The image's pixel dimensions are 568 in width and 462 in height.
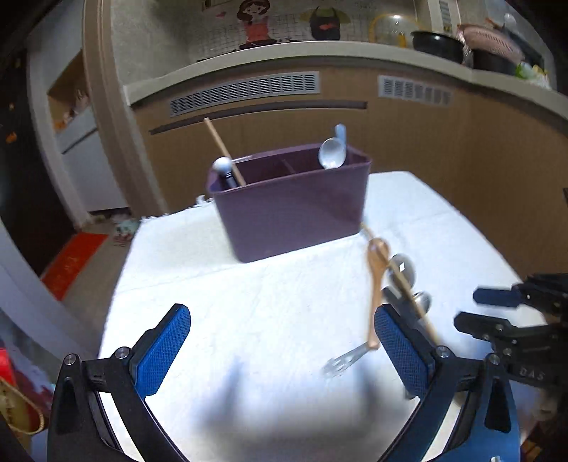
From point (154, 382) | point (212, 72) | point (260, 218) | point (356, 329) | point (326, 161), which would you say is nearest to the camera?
point (154, 382)

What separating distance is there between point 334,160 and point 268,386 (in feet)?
0.900

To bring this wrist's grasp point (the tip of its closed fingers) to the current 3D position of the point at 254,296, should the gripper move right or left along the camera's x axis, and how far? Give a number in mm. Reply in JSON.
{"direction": "left", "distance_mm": 31}

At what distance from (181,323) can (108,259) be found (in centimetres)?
149.6

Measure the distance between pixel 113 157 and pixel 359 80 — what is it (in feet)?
3.408

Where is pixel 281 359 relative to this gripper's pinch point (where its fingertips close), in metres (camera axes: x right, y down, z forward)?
(-0.001, 0.072, 0.049)

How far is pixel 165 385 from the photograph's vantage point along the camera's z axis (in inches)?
6.25

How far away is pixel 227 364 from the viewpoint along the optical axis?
0.178 metres

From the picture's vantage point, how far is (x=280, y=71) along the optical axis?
21.72 inches

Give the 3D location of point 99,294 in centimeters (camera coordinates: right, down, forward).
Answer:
(-104.2, 29.5, 89.1)

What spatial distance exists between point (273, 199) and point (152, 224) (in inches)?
11.16

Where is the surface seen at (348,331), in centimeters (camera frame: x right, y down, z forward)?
(6.4, 8.6, 19.2)

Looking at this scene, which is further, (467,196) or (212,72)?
(467,196)

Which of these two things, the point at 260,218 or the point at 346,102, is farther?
the point at 346,102

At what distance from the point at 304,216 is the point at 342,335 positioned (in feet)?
0.448

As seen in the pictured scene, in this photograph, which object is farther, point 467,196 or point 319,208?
point 467,196

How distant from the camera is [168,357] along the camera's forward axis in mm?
79

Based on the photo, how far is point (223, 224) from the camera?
0.235m

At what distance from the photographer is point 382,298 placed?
0.686 ft

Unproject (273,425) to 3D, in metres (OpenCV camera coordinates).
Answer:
(-0.007, 0.150, 0.133)

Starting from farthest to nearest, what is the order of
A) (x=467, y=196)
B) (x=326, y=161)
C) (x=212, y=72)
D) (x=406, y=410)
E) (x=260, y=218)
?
1. (x=467, y=196)
2. (x=212, y=72)
3. (x=326, y=161)
4. (x=260, y=218)
5. (x=406, y=410)

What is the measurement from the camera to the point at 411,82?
1.564 feet

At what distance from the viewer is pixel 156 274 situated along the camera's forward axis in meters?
0.273

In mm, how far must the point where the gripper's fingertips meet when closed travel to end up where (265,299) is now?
106

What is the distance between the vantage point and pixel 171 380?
6.43 inches

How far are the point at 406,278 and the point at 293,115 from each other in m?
0.650

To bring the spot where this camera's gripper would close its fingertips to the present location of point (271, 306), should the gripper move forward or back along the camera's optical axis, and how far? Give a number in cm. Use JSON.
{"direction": "forward", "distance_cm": 9.3}
